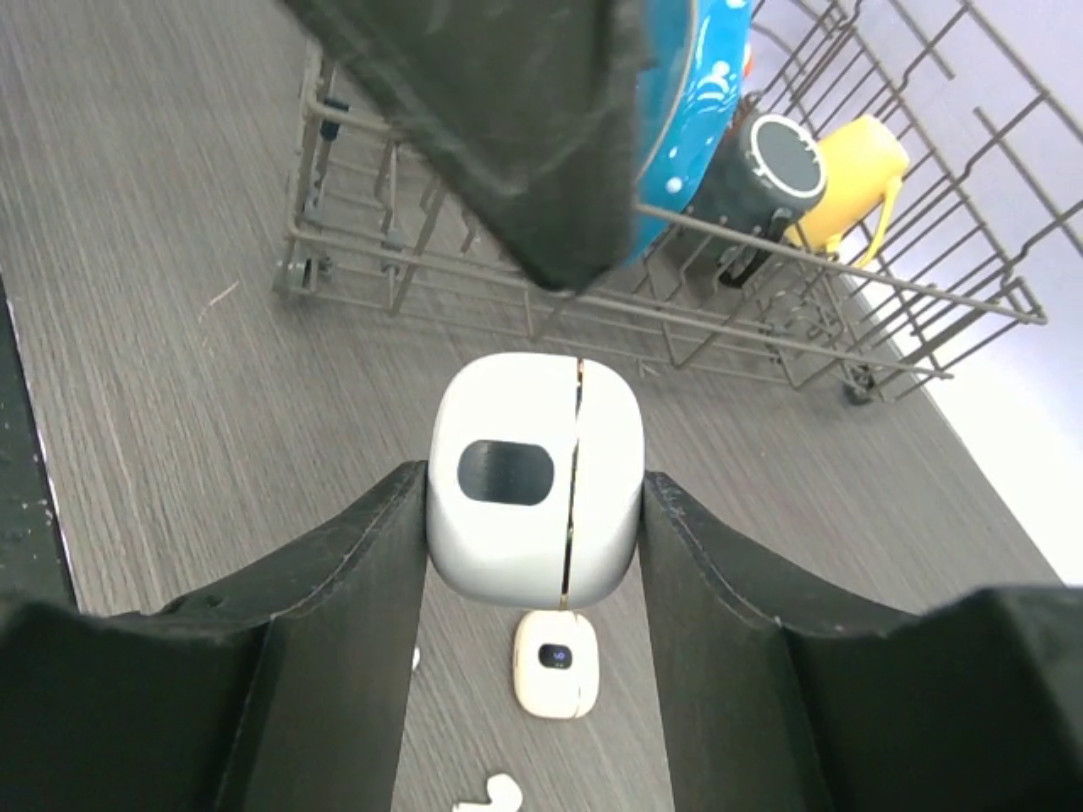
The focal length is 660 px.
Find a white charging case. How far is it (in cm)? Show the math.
Pixel: (535, 457)
Edge pixels: (524, 608), (545, 355)
Size in the image = √((545 − 524)² + (608 − 355)²) = 254 px
Real size ≈ 5.2 cm
Distance from the camera = focal length × real size / size in the image = 660 × 5.2 / 254 = 13.5 cm
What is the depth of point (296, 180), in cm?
32.0
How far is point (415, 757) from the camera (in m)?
0.303
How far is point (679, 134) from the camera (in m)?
0.324
